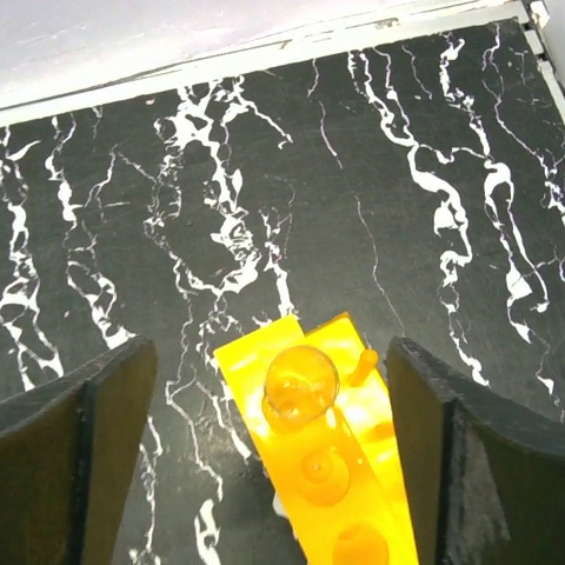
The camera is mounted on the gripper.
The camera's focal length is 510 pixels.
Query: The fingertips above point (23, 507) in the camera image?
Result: Yes.
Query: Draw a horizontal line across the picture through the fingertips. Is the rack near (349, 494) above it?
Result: No.
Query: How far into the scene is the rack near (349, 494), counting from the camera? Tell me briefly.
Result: That's 0.202 meters.
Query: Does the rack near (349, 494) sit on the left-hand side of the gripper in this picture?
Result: No.
